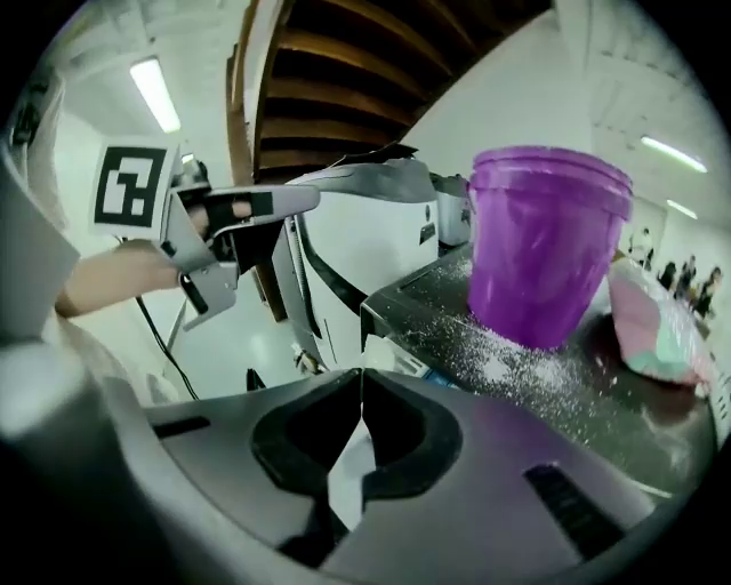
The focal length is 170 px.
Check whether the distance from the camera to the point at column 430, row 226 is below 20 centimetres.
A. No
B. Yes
A. No
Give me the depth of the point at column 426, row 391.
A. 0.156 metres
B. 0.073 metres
B. 0.073 metres
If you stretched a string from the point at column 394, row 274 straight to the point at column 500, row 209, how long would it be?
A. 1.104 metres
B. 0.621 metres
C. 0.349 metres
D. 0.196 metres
C. 0.349 metres
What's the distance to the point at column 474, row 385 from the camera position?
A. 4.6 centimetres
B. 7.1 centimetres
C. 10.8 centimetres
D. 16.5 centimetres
C. 10.8 centimetres
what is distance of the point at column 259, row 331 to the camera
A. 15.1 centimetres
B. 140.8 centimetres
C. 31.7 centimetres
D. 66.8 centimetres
B. 140.8 centimetres
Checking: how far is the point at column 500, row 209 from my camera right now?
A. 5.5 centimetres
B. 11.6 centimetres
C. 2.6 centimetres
B. 11.6 centimetres
